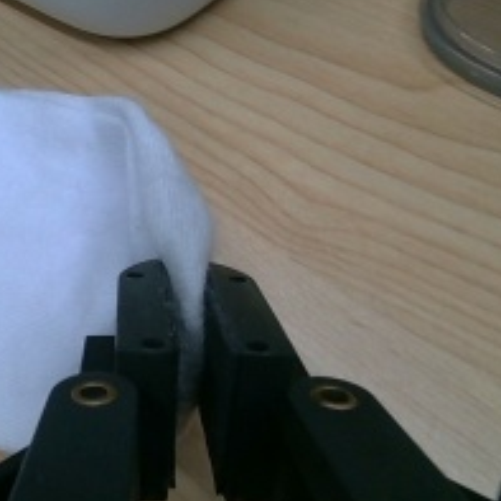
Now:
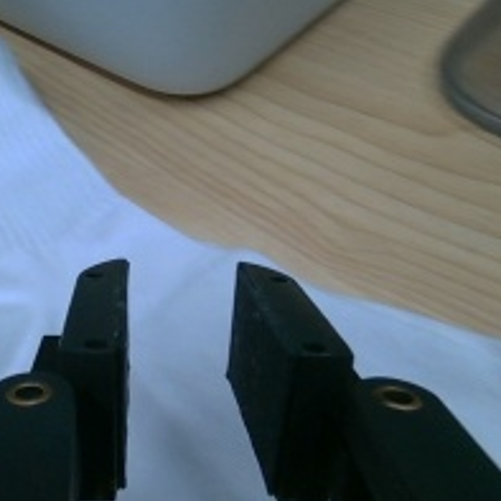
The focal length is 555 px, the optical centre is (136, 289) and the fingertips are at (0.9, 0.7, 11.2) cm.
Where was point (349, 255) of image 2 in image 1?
[312, 234]
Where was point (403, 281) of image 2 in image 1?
[374, 265]
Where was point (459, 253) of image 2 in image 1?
[441, 231]
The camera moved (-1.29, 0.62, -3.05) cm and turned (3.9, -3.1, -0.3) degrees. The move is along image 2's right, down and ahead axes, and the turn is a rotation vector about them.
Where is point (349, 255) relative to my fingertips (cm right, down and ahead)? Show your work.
Same point in image 1: (312, 234)
Lens distortion: small
Corrected for the turn = (312, 234) rotated by (-3.9, 3.1, 0.3) degrees = (345, 272)
Disparity in y = 272 - 255 = 17 px
Pixels from centre = 272 - 289 = -17 px
Depth = (focal length * move down - pixels from centre * move ahead) / disparity = (555 * 0.62 - (-17) * (-3.05)) / 17 = (344.1 - 51.85) / 17 = 292.25 / 17 = 17.2 cm
Right of the camera = (x - centre x) * depth / focal length = (349 - 136) * 17.2 / 555 = 6.6 cm
Down from the camera = (y - centre y) * depth / focal length = (255 - 289) * 17.2 / 555 = -1.1 cm
From the fingertips = (right, down, depth) - fingertips = (6.6, -1.1, 17.2) - (0.9, 0.7, 11.2) = (5.7, -1.8, 6.0) cm
Would the fingertips close on that exact spot? no
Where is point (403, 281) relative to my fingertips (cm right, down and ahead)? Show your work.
Same point in image 1: (374, 265)
Lens distortion: small
Corrected for the turn = (374, 265) rotated by (-3.9, 3.1, 0.3) degrees = (410, 304)
Disparity in y = 304 - 281 = 23 px
Pixels from centre = 304 - 289 = 15 px
Depth = (focal length * move down - pixels from centre * move ahead) / disparity = (555 * 0.62 - 15 * (-3.05)) / 23 = (344.1 - (-45.75)) / 23 = 389.85 / 23 = 16.9 cm
Right of the camera = (x - centre x) * depth / focal length = (403 - 136) * 16.9 / 555 = 8.1 cm
Down from the camera = (y - centre y) * depth / focal length = (281 - 289) * 16.9 / 555 = -0.2 cm
From the fingertips = (right, down, depth) - fingertips = (8.1, -0.2, 16.9) - (0.9, 0.7, 11.2) = (7.2, -0.9, 5.7) cm
Would the fingertips close on that exact spot? no
